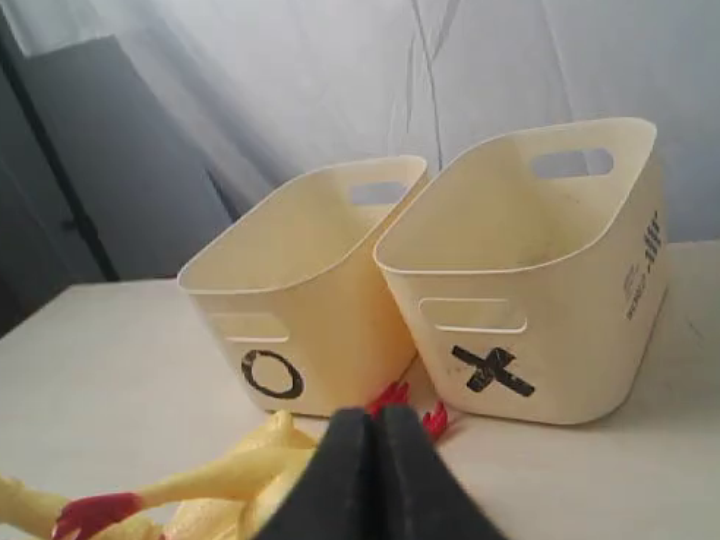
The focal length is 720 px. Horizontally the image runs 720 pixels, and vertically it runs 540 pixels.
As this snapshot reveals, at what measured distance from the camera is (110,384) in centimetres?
82.4

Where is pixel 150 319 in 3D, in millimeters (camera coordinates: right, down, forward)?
(-273, 65, 947)

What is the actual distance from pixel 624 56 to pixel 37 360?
798mm

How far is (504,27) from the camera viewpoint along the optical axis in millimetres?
775

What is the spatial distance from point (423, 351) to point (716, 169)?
0.42 metres

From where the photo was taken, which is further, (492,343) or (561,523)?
(492,343)

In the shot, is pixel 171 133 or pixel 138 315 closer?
pixel 138 315

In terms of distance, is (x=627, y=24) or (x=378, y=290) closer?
(x=378, y=290)

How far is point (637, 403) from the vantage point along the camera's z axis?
519 mm

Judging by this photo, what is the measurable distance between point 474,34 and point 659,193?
12.65 inches

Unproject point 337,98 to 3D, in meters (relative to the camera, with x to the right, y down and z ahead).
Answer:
(-0.029, -0.222, 0.933)

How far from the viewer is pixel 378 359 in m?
0.60

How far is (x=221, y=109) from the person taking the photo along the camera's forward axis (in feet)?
3.59

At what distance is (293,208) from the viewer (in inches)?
30.20

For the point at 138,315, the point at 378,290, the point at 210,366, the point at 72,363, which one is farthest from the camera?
the point at 138,315

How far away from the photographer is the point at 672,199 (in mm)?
799

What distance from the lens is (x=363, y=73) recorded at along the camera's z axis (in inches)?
35.08

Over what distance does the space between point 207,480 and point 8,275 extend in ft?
6.27

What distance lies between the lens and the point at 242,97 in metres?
1.02

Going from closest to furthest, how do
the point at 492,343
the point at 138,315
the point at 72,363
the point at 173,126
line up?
the point at 492,343, the point at 72,363, the point at 138,315, the point at 173,126

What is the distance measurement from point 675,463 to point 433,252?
0.25 meters

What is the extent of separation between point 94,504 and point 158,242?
4.108 ft

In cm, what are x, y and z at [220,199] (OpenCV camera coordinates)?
(-27.2, -13.7, 140.7)
